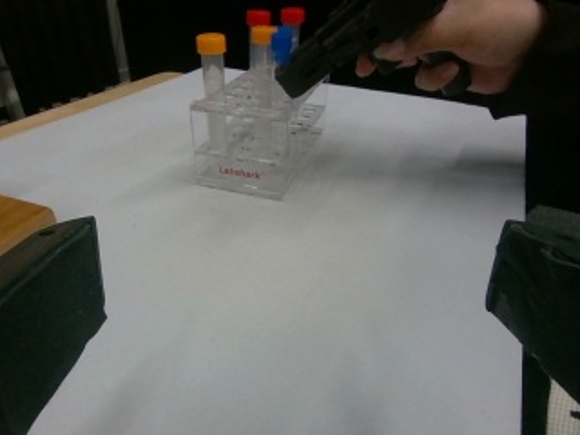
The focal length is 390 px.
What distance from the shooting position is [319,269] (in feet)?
0.849

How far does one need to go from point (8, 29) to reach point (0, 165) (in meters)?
2.027

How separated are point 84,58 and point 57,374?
263.9 cm

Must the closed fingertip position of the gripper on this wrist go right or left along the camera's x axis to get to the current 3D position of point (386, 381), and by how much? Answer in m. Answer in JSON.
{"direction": "right", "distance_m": 0.046}

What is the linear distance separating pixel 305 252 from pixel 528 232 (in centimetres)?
19.5

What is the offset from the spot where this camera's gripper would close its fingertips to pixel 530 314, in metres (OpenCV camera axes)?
(0.046, 0.011, -0.034)

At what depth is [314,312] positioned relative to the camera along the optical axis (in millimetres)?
227

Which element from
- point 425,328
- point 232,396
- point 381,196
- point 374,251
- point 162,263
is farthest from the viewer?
point 381,196

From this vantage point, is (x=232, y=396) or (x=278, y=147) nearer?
(x=232, y=396)

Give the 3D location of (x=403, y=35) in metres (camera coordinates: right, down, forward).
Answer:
(0.077, -0.125, 0.276)

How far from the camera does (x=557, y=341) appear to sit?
0.074m

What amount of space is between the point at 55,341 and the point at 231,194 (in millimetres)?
267

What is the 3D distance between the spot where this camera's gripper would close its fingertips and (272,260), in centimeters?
15.1

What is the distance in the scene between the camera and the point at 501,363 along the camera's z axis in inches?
8.11

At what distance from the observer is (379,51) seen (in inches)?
11.14

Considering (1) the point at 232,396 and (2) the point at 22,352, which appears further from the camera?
(1) the point at 232,396

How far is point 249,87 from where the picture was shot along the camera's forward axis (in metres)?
0.355

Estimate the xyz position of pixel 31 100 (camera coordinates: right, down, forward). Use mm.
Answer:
(-1412, -641, 2029)

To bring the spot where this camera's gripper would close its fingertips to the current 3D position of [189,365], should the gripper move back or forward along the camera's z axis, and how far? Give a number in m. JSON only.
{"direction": "forward", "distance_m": 0.079}

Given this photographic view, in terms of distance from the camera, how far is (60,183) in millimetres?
331

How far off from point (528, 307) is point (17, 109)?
6.315ft

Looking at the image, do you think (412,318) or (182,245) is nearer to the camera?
(412,318)

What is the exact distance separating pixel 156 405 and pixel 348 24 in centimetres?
26.2

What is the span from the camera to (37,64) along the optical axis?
6.538 ft

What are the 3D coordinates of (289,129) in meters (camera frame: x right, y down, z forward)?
(-0.001, -0.066, 0.297)

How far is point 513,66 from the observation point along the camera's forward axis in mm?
302

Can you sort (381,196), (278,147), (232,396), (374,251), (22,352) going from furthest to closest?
(381,196) → (278,147) → (374,251) → (232,396) → (22,352)
